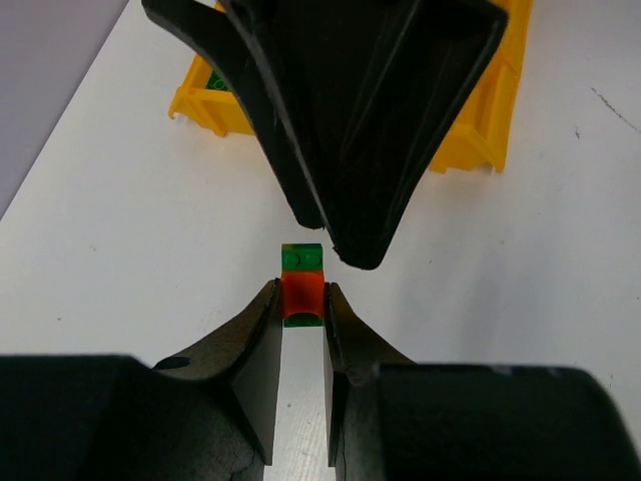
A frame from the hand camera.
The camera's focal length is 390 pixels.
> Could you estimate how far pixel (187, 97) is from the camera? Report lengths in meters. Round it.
~0.38 m
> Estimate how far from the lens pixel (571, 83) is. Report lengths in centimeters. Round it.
~40 cm
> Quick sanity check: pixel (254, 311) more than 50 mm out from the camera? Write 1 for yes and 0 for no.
1
